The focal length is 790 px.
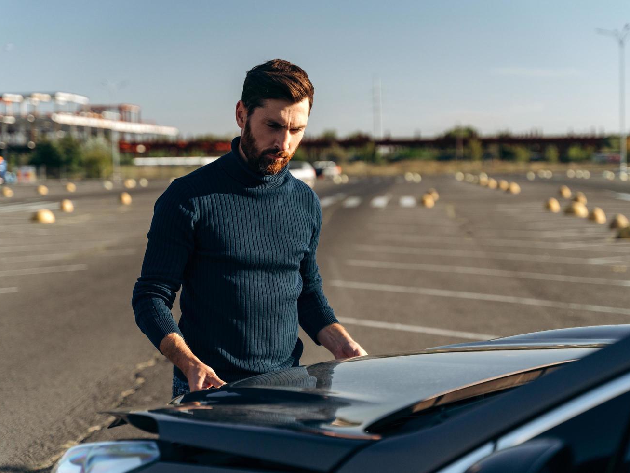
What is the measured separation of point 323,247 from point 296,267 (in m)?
12.5

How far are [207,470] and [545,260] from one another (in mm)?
12281

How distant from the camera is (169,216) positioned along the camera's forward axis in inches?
99.6

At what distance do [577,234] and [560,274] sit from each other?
590 cm

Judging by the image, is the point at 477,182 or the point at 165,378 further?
the point at 477,182

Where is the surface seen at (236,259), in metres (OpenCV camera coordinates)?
(-0.26, 0.07, 2.58)

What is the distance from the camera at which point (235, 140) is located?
2771mm

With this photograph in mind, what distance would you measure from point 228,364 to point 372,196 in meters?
31.8

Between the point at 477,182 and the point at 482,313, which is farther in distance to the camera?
the point at 477,182

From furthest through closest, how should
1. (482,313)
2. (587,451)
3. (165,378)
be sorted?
(482,313)
(165,378)
(587,451)

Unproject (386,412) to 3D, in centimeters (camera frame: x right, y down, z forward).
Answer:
(16, 38, 172)

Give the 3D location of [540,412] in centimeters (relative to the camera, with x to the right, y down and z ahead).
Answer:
(39, 30, 135)

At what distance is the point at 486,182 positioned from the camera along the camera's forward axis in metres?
45.9

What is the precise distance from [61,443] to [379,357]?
8.88 feet

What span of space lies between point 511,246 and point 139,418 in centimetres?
1404

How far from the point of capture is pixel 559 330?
260 centimetres

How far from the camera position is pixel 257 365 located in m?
2.65

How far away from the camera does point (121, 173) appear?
7636 cm

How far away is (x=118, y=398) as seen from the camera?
5368mm

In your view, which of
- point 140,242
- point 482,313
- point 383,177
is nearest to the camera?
point 482,313

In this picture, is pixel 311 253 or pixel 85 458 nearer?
pixel 85 458

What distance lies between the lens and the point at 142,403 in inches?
205

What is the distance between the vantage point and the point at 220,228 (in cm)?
257
